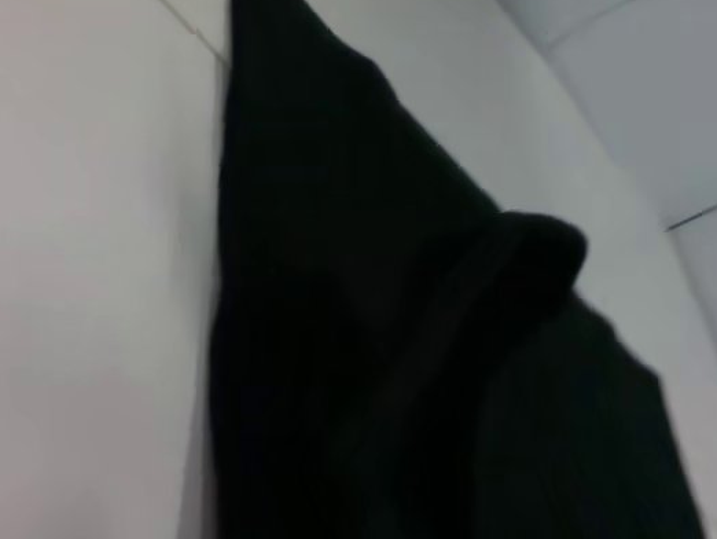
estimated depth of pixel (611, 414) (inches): 22.9
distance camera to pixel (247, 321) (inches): 11.1
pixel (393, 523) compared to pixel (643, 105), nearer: pixel (393, 523)
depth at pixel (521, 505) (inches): 15.7
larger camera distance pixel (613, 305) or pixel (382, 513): pixel (613, 305)
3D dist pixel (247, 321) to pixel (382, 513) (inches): 3.1
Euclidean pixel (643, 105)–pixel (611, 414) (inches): 23.6
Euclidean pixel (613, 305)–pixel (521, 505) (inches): 15.1
